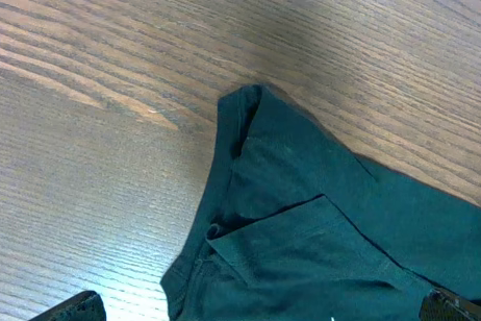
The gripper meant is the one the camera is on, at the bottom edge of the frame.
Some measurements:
my fingertips and the dark garment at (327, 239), less than 90 millimetres apart? Answer yes or no. No
